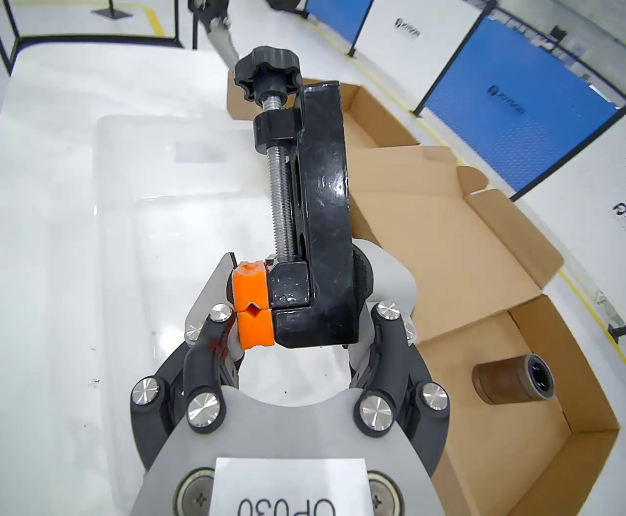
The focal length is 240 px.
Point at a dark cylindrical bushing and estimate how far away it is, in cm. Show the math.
Location: (522, 378)
Opposite edges: (508, 359), (517, 402)
Size in the image = sqrt((517 - 508)^2 + (402 - 359)^2) = 44 px
Real size ≈ 4.9 cm
Distance = focal length * real size / size in the image = 240 * 4.9 / 44 = 26.7 cm
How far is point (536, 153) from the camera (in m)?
1.62
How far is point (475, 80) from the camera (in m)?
1.86
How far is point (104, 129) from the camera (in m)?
0.20
